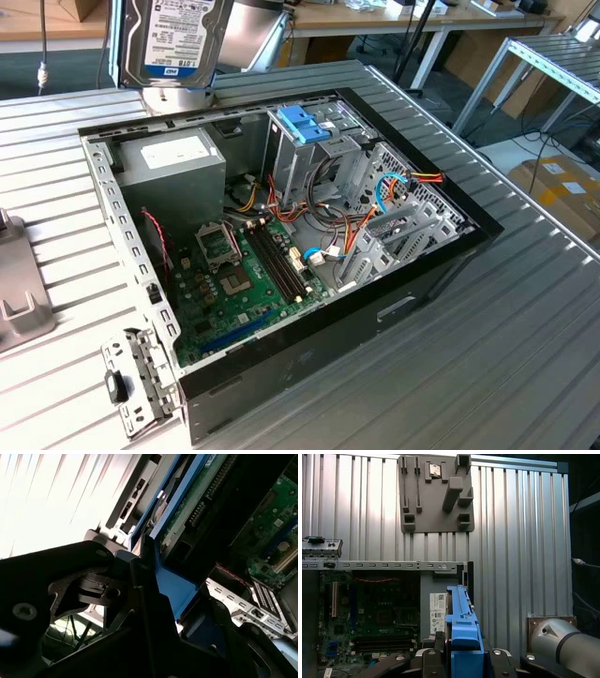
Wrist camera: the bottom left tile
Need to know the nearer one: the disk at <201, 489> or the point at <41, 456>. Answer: the disk at <201, 489>
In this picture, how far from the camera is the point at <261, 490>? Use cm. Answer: ~12.0 cm
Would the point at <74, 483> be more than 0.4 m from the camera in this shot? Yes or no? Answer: yes
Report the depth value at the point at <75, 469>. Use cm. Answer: ~49.9 cm
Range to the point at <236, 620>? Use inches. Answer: ~17.5 in
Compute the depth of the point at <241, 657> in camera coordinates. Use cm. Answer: ~8.9 cm
